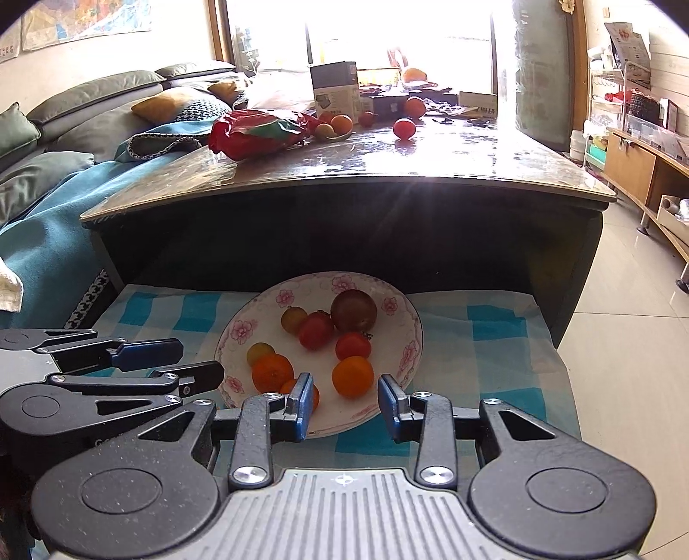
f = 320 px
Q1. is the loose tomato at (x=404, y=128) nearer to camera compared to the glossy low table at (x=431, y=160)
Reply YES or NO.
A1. NO

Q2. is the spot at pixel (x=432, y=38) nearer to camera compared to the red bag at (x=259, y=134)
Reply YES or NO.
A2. NO

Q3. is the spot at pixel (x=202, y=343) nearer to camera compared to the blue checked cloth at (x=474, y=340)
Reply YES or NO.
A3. NO

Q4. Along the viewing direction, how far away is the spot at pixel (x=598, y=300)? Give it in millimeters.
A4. 665 mm

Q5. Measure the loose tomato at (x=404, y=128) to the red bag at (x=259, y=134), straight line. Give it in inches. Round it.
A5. 7 in

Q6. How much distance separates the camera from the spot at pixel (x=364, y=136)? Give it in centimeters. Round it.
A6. 38 cm

